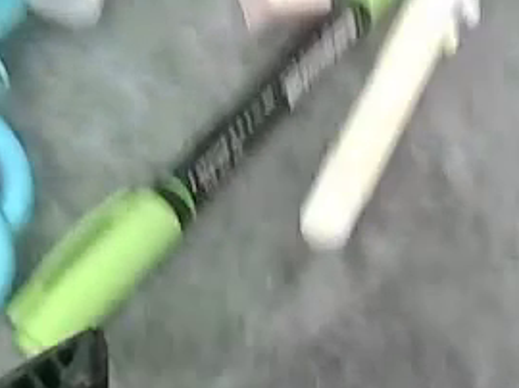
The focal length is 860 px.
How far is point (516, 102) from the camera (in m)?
0.224
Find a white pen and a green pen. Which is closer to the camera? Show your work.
White pen: at (420, 22), depth ≈ 21.0 cm
Green pen: at (204, 173), depth ≈ 18.6 cm
Comparison: 18.6 < 21.0
Closer: green pen
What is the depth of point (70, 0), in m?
0.190
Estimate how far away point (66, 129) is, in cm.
18.9
